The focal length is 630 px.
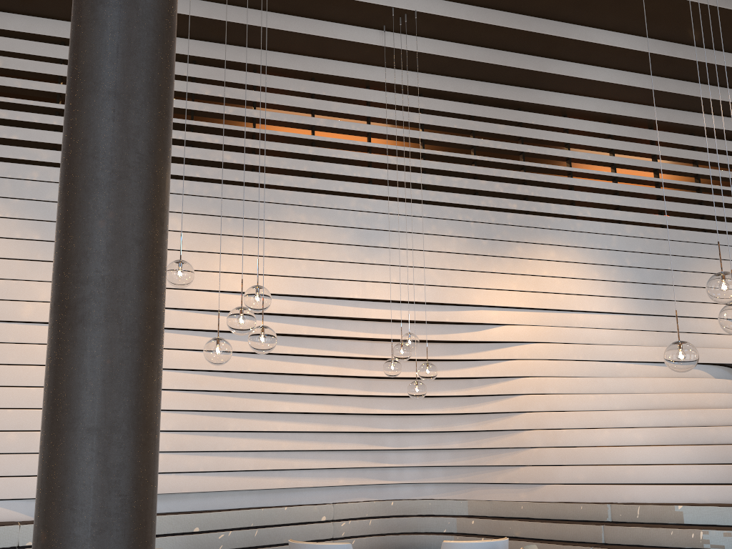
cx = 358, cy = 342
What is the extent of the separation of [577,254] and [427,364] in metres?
2.61

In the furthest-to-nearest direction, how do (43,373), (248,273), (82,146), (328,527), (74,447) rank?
(328,527) > (248,273) > (43,373) > (82,146) > (74,447)

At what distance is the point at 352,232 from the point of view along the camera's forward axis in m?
6.21

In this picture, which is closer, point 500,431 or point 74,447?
point 74,447

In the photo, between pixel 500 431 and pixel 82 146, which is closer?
pixel 82 146

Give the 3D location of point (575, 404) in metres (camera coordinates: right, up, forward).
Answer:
(2.23, -0.64, 6.46)

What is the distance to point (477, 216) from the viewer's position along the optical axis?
6.63 metres

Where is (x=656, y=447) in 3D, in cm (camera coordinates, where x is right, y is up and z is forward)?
(287, -101, 608)

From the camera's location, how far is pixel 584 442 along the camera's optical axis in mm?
6292

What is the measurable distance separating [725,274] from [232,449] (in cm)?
419

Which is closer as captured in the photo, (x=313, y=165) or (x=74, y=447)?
(x=74, y=447)

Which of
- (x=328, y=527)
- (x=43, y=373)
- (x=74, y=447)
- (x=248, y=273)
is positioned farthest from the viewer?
(x=328, y=527)

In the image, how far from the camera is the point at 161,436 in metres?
5.49

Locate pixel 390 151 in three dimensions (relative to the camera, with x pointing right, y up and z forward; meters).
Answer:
(0.33, 2.00, 6.58)

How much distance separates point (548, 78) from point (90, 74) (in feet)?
19.4

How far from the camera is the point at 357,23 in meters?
6.24

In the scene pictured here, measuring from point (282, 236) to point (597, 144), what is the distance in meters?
3.95

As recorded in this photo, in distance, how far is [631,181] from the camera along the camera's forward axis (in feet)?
24.3

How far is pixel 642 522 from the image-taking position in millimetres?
5765

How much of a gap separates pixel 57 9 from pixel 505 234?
4782 millimetres

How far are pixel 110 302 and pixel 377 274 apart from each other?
4.30 meters

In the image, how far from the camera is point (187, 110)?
609cm

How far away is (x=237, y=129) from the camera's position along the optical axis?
20.0 ft
